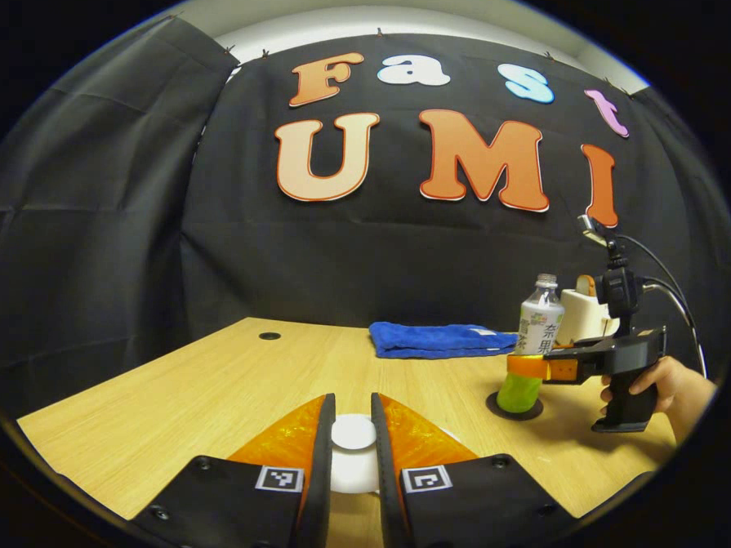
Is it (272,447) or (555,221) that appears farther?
(555,221)

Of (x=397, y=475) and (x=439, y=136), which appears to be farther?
(x=439, y=136)

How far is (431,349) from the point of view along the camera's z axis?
0.52 meters

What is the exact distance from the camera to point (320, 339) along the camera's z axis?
59.0 cm

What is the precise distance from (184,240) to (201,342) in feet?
1.42

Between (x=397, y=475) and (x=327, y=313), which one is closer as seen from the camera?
(x=397, y=475)

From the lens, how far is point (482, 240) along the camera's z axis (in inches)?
25.21

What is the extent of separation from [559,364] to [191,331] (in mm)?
980

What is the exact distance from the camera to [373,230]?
2.187ft

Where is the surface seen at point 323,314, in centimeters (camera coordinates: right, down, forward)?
(-11.6, 12.7, 70.3)

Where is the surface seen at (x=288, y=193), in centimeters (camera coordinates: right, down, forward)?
(-21.4, -26.3, 68.6)

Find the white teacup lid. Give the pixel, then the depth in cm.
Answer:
[353, 434], 9.4 cm

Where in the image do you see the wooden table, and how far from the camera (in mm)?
(218, 396), 291 mm

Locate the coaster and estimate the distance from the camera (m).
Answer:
(532, 411), 0.271 m

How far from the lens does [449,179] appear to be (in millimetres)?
632

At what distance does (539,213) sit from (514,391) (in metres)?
0.55

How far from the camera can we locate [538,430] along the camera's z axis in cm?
22.2

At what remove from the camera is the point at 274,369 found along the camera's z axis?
412 millimetres

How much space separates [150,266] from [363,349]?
65.9 centimetres

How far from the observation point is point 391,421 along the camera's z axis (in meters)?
0.10
